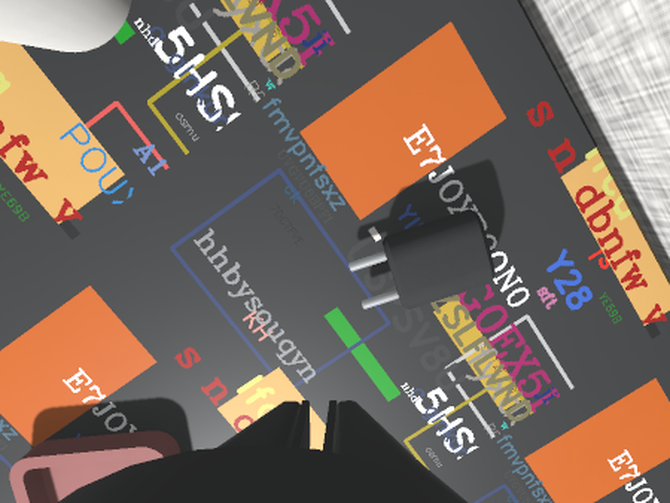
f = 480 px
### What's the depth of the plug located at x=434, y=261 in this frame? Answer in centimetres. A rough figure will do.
21 cm

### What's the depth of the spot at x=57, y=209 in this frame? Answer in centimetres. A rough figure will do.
23 cm

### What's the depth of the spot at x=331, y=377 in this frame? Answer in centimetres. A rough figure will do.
24 cm

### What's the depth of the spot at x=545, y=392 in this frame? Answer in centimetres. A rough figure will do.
24 cm

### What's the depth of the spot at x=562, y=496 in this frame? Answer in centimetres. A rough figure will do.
25 cm

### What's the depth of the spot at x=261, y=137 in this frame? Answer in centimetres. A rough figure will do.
23 cm

